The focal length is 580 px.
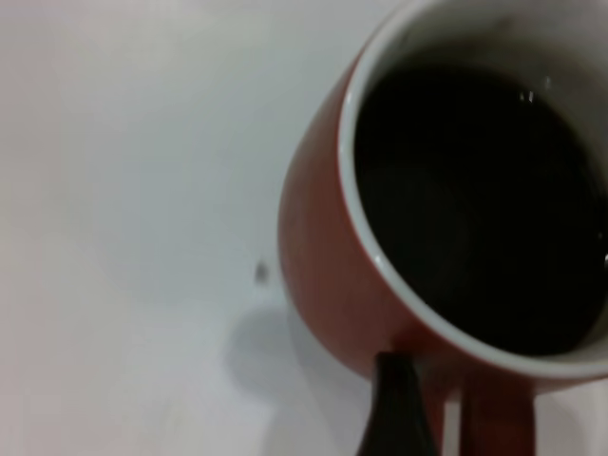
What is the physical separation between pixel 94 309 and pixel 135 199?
40 millimetres

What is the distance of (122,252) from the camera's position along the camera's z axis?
0.199 meters

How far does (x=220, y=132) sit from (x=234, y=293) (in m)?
0.059

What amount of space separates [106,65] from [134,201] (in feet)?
0.173

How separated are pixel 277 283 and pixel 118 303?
0.178 ft

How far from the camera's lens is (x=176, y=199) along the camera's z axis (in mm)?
205

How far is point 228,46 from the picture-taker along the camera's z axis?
0.718 feet

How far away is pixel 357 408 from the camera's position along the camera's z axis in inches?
7.85

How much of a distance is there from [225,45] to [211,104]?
2.5 centimetres

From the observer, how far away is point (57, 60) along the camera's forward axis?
210mm

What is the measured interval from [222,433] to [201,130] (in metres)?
0.106

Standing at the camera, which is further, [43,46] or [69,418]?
[43,46]

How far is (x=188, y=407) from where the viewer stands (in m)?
0.192

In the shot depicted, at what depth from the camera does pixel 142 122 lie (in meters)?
0.208

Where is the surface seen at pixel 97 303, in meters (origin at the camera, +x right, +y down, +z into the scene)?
(-0.067, 0.024, 0.194)

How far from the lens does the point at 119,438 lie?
0.615 feet

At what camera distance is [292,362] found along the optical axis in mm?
199

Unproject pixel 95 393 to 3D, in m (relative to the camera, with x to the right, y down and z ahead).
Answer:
(-0.066, 0.052, 0.189)

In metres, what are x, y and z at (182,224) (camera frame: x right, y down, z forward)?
(-0.041, -0.003, 0.203)
